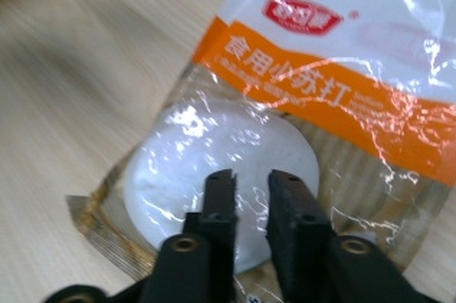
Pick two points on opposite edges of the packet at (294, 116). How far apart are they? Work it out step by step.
Real size ≈ 14.1 cm
Endpoints: (199, 46), (432, 219)
Size in pixels = √((432 − 199)² + (219 − 46)²) = 290 px
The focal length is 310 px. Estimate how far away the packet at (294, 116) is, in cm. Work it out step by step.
Distance from the camera = focal length × real size ÷ size in pixels = 310 × 14.1 ÷ 290 = 15.1 cm
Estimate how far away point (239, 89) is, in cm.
16.4
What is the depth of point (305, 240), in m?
0.07
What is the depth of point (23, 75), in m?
0.23
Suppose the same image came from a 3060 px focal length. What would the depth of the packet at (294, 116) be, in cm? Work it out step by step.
Distance from the camera = focal length × real size ÷ size in pixels = 3060 × 14.1 ÷ 290 = 148.8 cm
